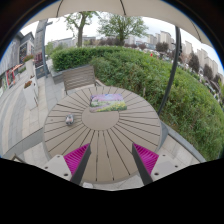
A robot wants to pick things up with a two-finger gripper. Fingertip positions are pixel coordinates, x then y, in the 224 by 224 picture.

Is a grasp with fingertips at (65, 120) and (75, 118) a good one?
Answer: Yes

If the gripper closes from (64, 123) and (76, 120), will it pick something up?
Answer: Yes

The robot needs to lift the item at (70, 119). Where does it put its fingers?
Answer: [[65, 121], [75, 120]]

